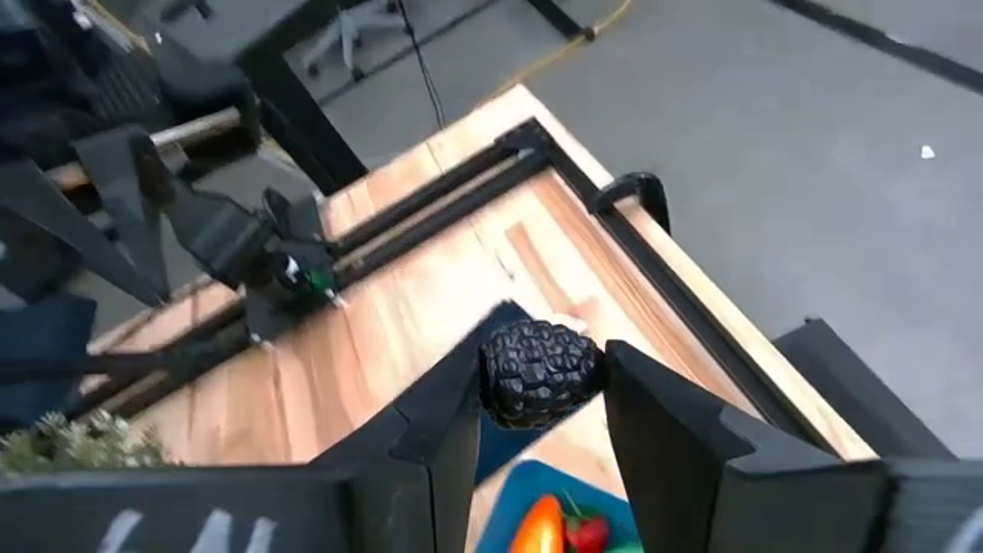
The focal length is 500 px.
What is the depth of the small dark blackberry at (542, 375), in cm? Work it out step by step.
Physical span ≈ 2.1 cm
Edge pixels: (542, 321), (542, 426)
Span in the image = 426 - 321 = 105 px
Depth = focal length × physical span / span in the image = 500 × 2.1 / 105 = 10.0 cm
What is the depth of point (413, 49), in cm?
268.5
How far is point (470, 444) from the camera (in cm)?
8.8
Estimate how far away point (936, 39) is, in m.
1.586
